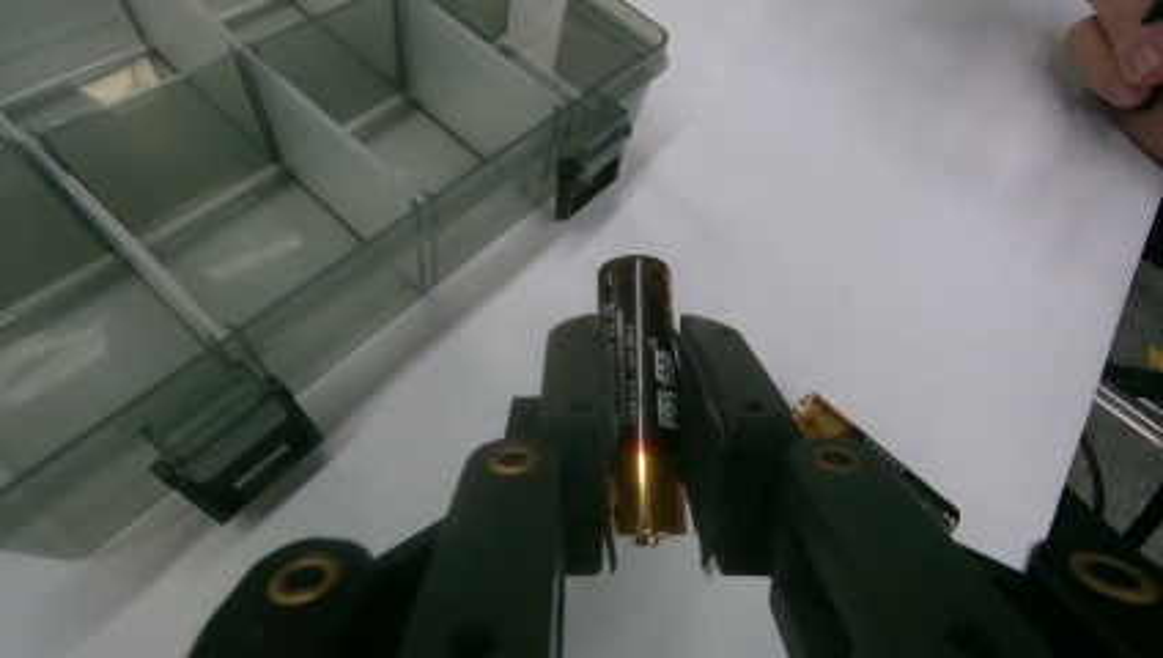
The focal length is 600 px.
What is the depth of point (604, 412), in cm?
7.8
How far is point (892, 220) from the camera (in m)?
0.226
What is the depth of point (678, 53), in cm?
24.3
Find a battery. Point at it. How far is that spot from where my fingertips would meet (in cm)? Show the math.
Where the fingertips would meet: pixel (632, 368), depth: about 11.4 cm
Battery: pixel (640, 349), depth: about 9.9 cm
Forward = object depth - fingertip depth = 9.9 - 11.4 = -1.5 cm
Right of the fingertips: about 0.0 cm
Down from the fingertips: about -0.4 cm
Total distance = sqrt(forward^2 + right^2 + down^2) = sqrt((-1.5)^2 + 0.0^2 + (-0.4)^2) = 1.6 cm
